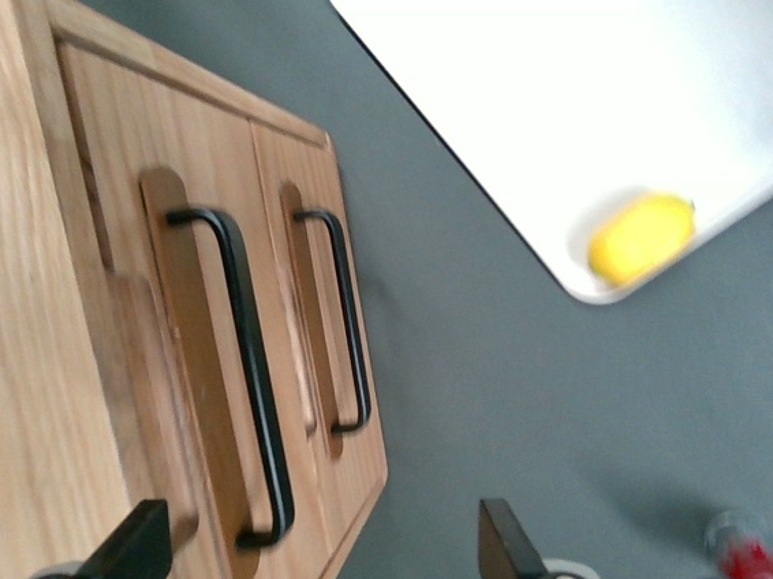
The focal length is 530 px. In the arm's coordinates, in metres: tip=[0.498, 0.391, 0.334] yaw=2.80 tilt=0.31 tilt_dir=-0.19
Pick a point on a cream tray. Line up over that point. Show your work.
Cream tray: pixel (564, 82)
Spot straight below the gripper: (458, 320)
Gap right in the picture ≈ 0.083 m
Gap up in the picture ≈ 0.198 m
Picture right, in the arm's axes = (cos(yaw), sin(yaw)) = (cos(2.80), sin(2.80)) = (-0.942, 0.335)
Picture up, in the arm's axes = (-sin(yaw), cos(yaw)) = (-0.335, -0.942)
Move = gap right * picture right + gap up * picture up = 0.083 * (-0.942, 0.335) + 0.198 * (-0.335, -0.942) = (-0.145, -0.159) m
Target = tip + move = (0.498, 0.391) + (-0.145, -0.159) = (0.353, 0.232) m
Distance to move = sqrt((-0.145)^2 + (-0.159)^2) = 0.215 m
Lined up before moving (within 0.02 m)? 0.215 >= 0.02, so no
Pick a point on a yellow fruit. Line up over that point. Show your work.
Yellow fruit: pixel (641, 235)
Spot straight below the gripper: (458, 320)
Gap right in the picture ≈ 0.139 m
Gap up in the picture ≈ 0.076 m
Picture right, in the arm's axes = (cos(yaw), sin(yaw)) = (cos(2.80), sin(2.80)) = (-0.942, 0.335)
Picture up, in the arm's axes = (-sin(yaw), cos(yaw)) = (-0.335, -0.942)
Move = gap right * picture right + gap up * picture up = 0.139 * (-0.942, 0.335) + 0.076 * (-0.335, -0.942) = (-0.156, -0.025) m
Target = tip + move = (0.498, 0.391) + (-0.156, -0.025) = (0.342, 0.366) m
Distance to move = sqrt((-0.156)^2 + (-0.025)^2) = 0.158 m
Lined up before moving (within 0.02 m)? 0.158 >= 0.02, so no
